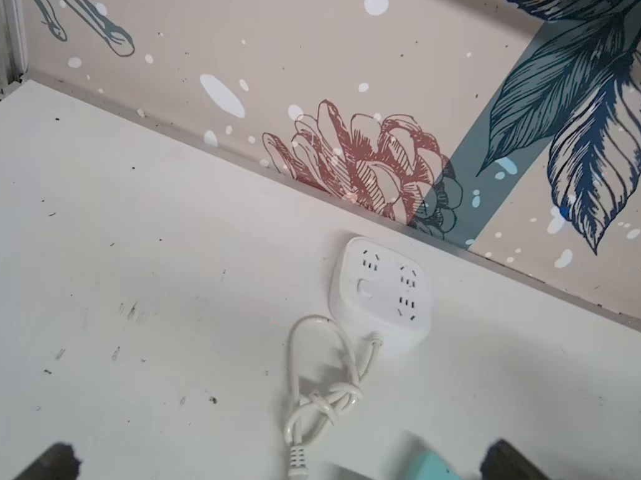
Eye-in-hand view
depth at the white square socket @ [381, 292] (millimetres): 410
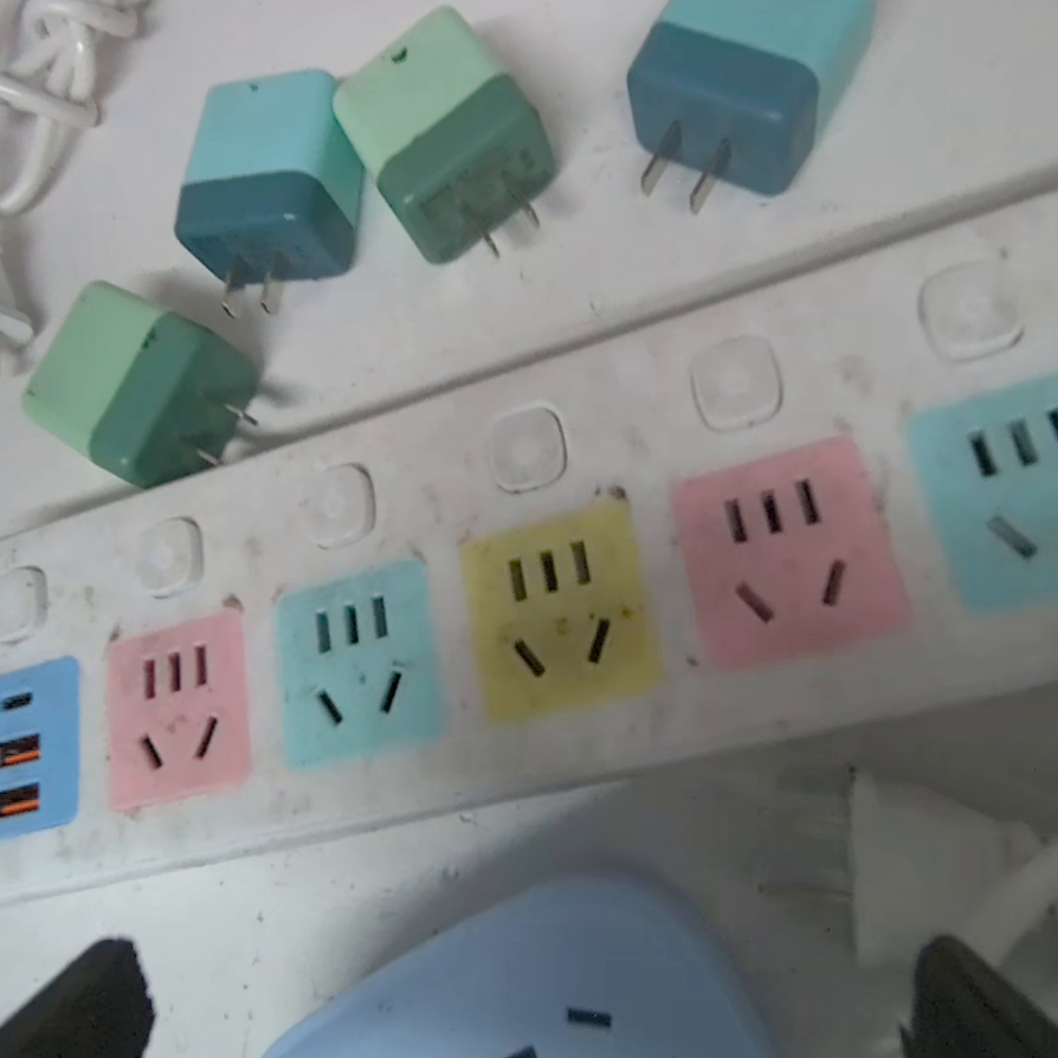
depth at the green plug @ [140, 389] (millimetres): 196
